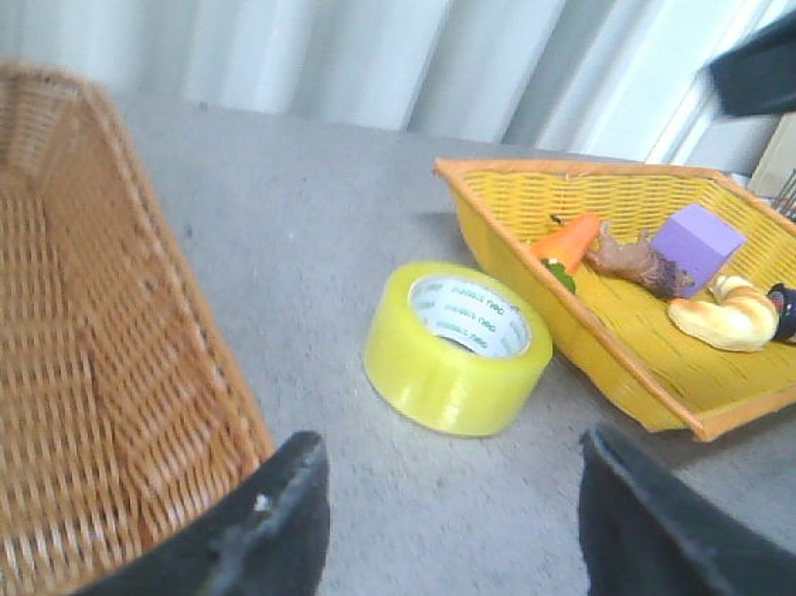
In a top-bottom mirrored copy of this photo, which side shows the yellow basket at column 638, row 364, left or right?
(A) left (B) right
B
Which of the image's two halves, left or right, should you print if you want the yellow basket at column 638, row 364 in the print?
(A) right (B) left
A
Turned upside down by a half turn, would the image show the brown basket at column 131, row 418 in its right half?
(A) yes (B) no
A
